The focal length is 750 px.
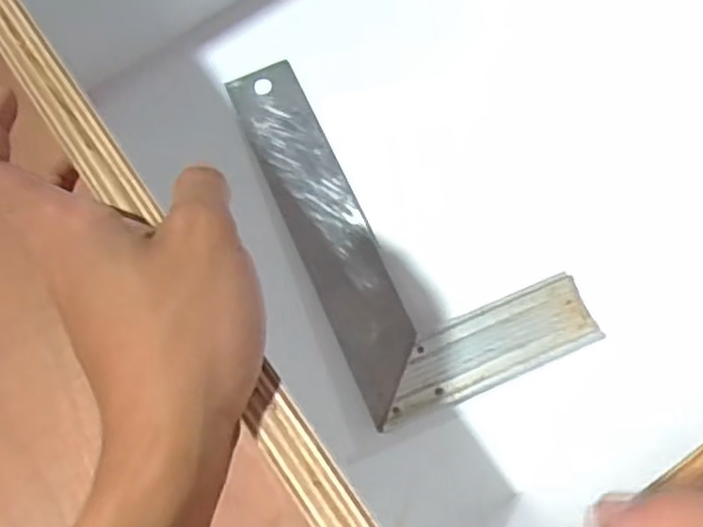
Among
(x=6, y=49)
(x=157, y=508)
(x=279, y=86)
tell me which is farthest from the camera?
(x=279, y=86)

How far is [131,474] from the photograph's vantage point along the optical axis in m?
0.233

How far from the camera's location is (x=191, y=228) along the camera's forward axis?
0.855 feet

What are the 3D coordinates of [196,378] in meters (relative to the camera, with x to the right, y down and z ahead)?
(-0.052, 0.038, 0.247)

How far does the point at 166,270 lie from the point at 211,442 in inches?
2.37

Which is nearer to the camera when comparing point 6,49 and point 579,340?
point 6,49

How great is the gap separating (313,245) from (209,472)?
23.0 centimetres

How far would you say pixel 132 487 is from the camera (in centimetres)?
23.2

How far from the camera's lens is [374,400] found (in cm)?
42.9

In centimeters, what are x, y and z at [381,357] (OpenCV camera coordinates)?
(1.7, 5.5, 43.7)

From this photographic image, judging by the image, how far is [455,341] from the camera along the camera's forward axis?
438 mm

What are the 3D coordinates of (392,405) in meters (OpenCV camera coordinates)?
(0.023, 0.080, 0.426)

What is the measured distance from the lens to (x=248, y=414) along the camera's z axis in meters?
0.273

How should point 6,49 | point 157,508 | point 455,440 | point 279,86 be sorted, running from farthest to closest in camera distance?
point 279,86
point 455,440
point 6,49
point 157,508

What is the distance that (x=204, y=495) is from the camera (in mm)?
253

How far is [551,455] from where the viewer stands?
43.5cm

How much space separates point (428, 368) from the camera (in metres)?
0.432

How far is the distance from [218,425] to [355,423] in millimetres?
195

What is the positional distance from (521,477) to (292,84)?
287 millimetres

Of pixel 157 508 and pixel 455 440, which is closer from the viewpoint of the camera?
pixel 157 508

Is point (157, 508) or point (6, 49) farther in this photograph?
point (6, 49)

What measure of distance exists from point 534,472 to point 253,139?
0.266 m

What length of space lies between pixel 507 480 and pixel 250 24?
0.357 meters
